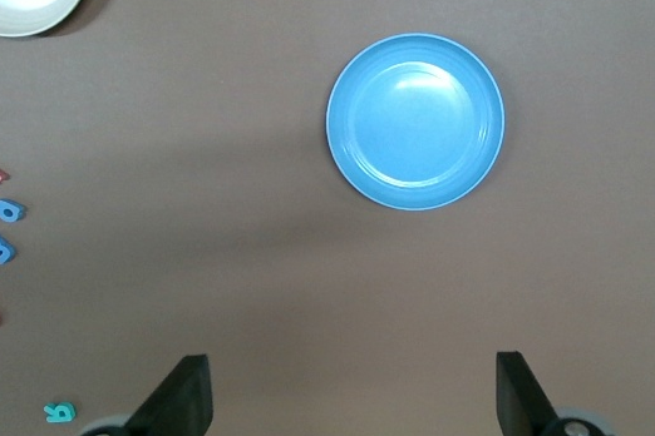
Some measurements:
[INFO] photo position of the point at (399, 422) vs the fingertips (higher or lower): lower
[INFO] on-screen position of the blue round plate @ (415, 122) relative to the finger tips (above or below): above
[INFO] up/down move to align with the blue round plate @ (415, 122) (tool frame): up by 8 cm
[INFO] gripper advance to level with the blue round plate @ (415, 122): 41 cm
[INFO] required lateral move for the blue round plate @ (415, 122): right
